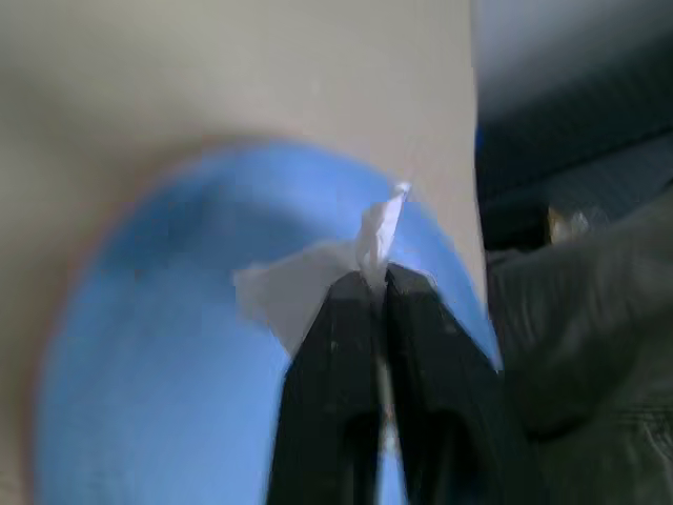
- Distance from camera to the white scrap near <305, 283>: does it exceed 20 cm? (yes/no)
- No.
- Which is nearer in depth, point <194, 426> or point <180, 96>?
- Point <194, 426> is closest.
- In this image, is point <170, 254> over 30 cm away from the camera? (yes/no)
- No.
